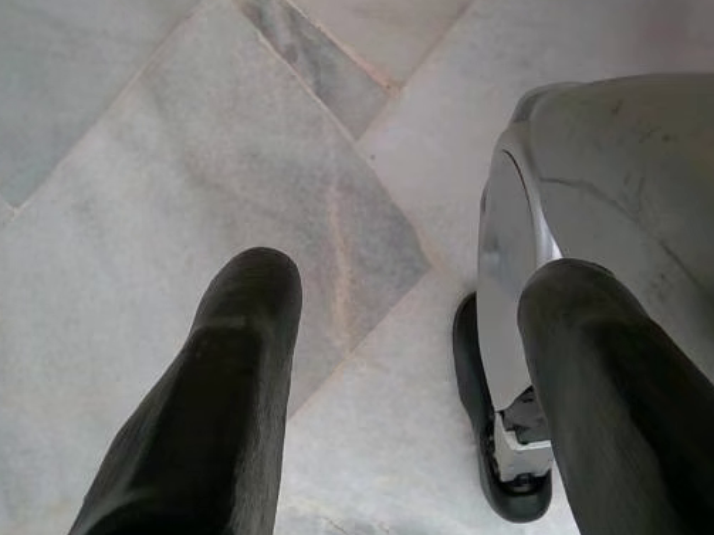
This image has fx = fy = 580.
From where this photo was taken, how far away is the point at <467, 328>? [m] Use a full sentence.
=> Along the camera's viewing axis, the point at <467, 328> is 0.516m out.
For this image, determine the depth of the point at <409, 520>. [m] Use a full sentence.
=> The camera is separated from the point at <409, 520> by 0.539m.
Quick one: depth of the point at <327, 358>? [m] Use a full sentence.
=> In this image, the depth of the point at <327, 358> is roughly 0.547m.
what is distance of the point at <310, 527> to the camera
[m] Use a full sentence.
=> Looking through the camera, the point at <310, 527> is about 0.549m away.
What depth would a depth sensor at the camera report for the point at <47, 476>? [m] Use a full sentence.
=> Looking through the camera, the point at <47, 476> is about 0.583m away.
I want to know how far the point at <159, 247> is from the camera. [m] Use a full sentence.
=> From the viewpoint of this photo, the point at <159, 247> is 0.567m away.
